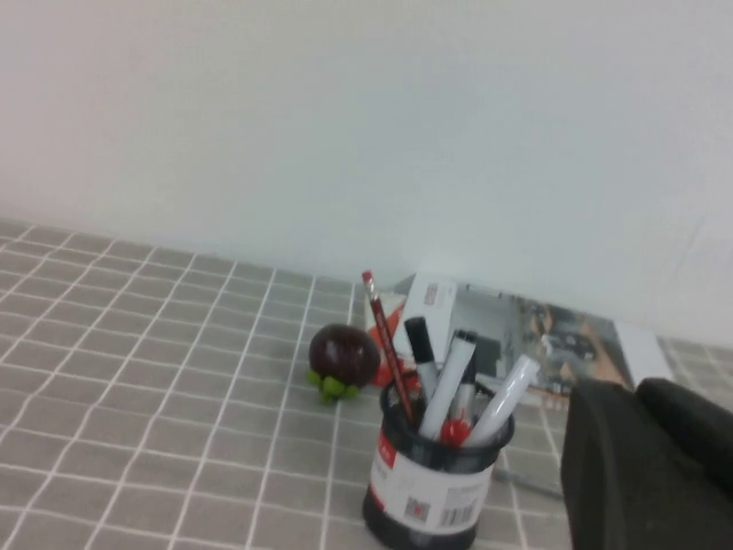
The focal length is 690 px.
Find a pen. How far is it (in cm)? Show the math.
Position in the image: (416, 327)
Edge pixels: (413, 317), (432, 395)
Size in the image = sqrt((432 - 413)^2 + (395 - 317)^2) = 80 px
Actual size ≈ 5.5 cm
Depth = focal length * actual size / size in the image = 690 * 5.5 / 80 = 47.4 cm
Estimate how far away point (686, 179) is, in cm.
74.8
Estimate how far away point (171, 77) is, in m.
0.751
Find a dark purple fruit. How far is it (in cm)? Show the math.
Position in the image: (345, 354)
Edge pixels: (311, 345), (378, 364)
Size in the image = sqrt((378 - 311)^2 + (364 - 345)^2) = 70 px
Actual size ≈ 6.2 cm
Depth = focal length * actual size / size in the image = 690 * 6.2 / 70 = 61.1 cm
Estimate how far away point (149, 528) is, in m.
0.464
